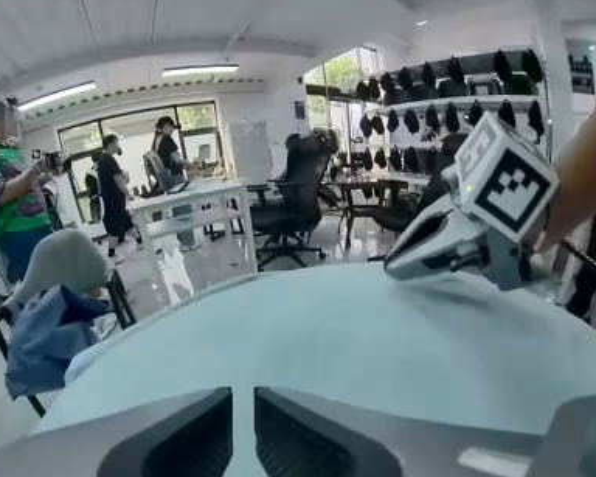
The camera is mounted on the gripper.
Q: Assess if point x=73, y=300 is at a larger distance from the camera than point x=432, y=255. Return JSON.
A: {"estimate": true}
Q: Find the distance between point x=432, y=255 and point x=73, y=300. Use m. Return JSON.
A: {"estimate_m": 0.94}
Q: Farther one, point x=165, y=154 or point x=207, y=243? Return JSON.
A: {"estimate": "point x=207, y=243"}
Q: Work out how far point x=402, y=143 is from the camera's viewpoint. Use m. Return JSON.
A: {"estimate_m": 2.67}
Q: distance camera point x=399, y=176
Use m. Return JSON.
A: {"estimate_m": 2.68}
